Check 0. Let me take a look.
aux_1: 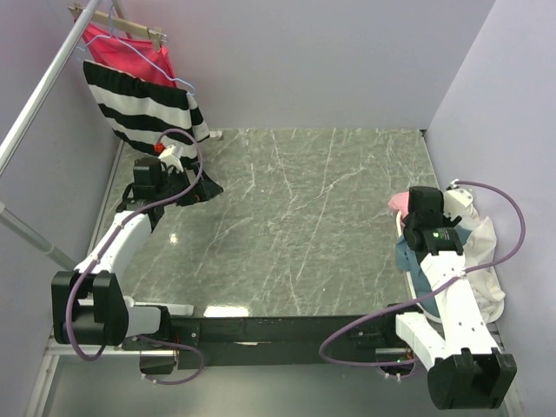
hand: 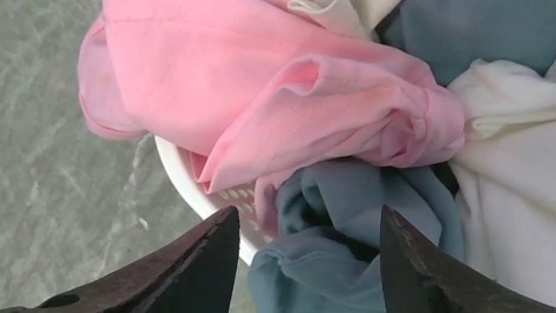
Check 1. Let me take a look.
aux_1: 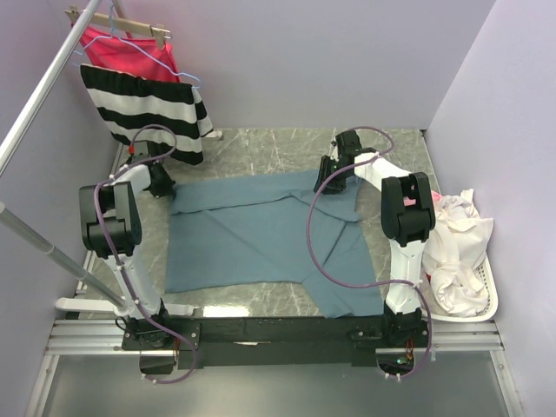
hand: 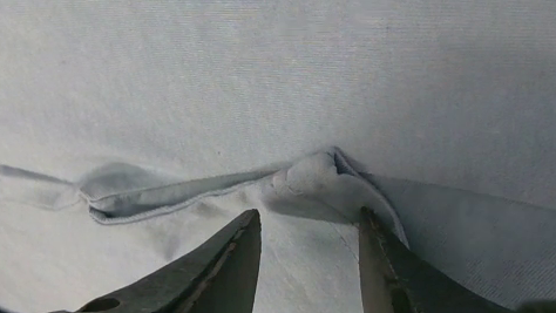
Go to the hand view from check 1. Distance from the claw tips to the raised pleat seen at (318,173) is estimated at sixteen millimetres.
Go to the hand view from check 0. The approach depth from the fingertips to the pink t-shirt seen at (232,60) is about eighty-one millimetres.
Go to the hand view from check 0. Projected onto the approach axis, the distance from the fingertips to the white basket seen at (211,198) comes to fifty-two millimetres.
